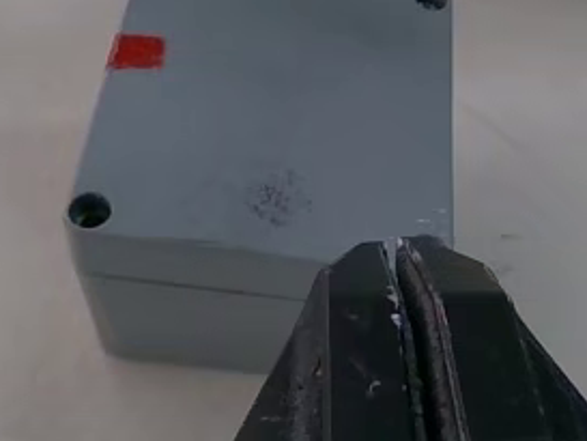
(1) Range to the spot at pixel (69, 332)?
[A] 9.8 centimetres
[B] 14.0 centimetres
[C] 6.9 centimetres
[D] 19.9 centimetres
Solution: D
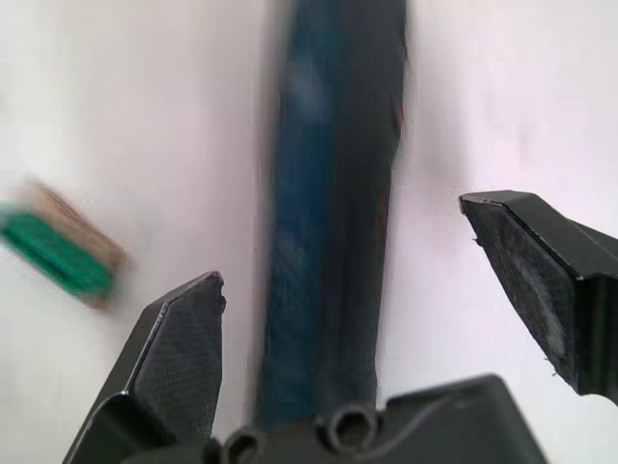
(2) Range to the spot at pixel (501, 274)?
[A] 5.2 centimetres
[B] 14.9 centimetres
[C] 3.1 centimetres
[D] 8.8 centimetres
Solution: D
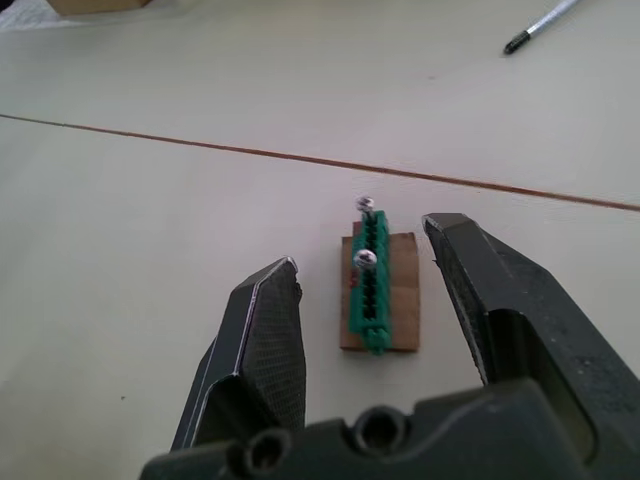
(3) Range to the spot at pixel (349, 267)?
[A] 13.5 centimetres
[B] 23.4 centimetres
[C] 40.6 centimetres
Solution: A
